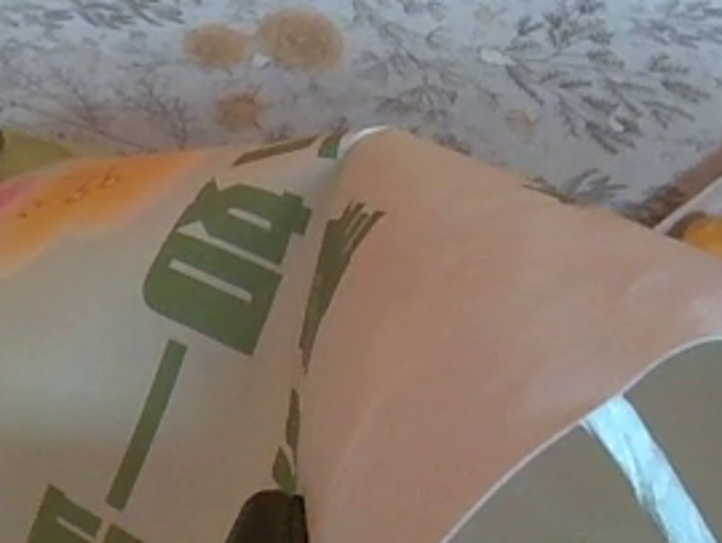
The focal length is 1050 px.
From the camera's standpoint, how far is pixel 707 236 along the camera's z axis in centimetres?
43.4

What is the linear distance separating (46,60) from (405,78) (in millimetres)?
160

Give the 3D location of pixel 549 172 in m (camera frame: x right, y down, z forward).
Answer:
(0.082, -0.044, 0.462)

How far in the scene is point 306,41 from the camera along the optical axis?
1.562ft

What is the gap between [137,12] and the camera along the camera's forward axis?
18.26 inches

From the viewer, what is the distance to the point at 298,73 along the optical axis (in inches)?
18.26

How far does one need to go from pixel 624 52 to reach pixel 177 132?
8.94 inches

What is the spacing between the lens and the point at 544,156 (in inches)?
18.37

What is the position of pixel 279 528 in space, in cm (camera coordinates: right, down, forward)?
(-0.7, 2.0, 8.4)

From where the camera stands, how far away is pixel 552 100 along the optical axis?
0.488m

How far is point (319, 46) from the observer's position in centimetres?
47.6

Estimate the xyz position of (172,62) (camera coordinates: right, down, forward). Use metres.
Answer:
(-0.084, -0.092, 0.452)

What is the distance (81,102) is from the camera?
1.411 feet

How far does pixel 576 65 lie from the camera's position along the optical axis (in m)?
0.504
